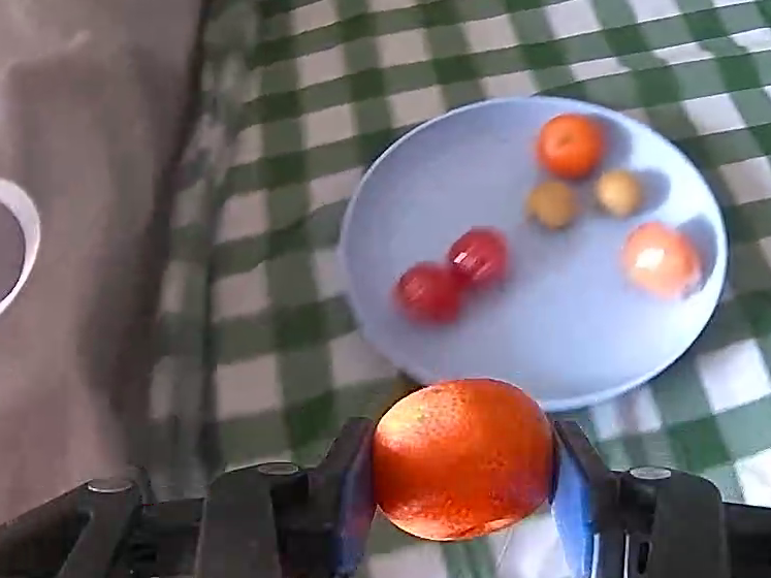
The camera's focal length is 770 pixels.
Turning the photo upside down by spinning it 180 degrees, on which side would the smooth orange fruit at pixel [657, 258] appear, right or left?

left

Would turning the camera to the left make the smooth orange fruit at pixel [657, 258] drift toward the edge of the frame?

yes

